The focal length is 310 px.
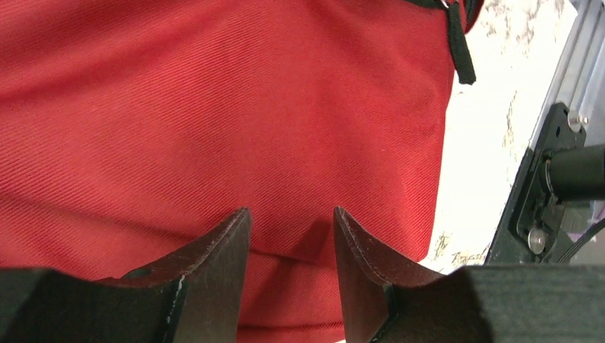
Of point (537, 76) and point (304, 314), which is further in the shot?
point (537, 76)

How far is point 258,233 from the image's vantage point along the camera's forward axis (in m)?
0.162

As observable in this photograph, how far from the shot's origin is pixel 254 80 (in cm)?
16.8

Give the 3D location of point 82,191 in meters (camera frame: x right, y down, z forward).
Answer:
(-0.091, 0.008, 0.129)

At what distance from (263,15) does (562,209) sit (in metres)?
0.415

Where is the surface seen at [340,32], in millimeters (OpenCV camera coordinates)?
(24, -88, 198)

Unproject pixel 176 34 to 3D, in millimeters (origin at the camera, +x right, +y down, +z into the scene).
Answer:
(-62, -67, 153)

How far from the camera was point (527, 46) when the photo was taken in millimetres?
390

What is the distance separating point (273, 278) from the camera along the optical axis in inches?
6.58

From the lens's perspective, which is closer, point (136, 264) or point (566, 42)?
point (136, 264)

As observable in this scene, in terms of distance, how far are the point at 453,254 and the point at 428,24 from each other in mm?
210

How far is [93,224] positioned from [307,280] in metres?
0.108

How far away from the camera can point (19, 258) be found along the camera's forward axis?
124 mm

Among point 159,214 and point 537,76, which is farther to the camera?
point 537,76

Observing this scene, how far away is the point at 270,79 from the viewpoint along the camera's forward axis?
17.3 centimetres

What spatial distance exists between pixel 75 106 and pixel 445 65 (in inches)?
9.64

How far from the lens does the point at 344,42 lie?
0.198 metres

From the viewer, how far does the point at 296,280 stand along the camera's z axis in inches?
6.75

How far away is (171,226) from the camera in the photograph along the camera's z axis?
14.4 cm

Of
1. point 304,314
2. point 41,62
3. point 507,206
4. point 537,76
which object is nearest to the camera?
point 41,62

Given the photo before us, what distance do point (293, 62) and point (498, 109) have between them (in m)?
0.288

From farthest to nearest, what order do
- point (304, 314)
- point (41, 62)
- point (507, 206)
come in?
point (507, 206)
point (304, 314)
point (41, 62)
